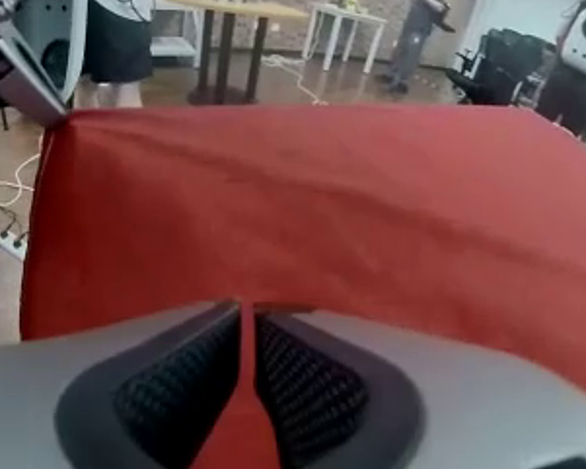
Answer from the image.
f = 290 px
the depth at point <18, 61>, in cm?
Approx. 13.2cm
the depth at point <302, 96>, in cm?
Approx. 244.4cm
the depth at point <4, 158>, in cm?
Approx. 104.3cm
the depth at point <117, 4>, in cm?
Approx. 59.5cm
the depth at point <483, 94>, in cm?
Approx. 243.9cm
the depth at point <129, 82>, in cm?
Approx. 77.4cm
